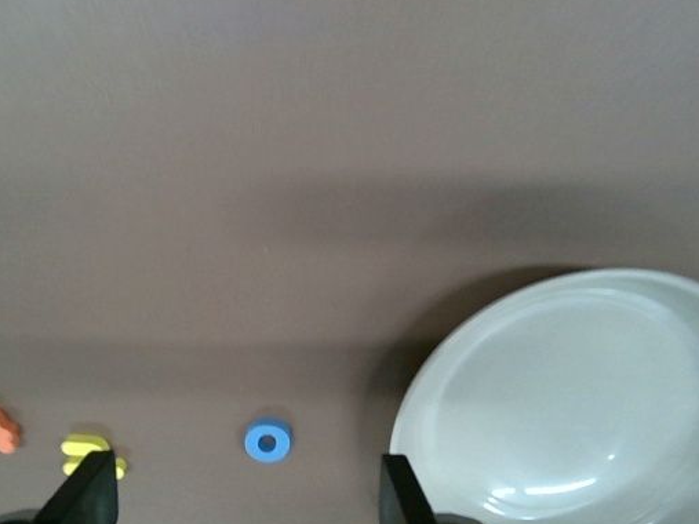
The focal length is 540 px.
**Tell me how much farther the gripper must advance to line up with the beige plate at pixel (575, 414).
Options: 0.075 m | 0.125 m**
0.125 m

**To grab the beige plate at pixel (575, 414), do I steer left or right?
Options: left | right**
right

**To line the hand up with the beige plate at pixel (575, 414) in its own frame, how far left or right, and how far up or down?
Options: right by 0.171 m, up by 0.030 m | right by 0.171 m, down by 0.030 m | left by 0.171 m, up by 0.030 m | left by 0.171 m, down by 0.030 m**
right by 0.171 m, down by 0.030 m

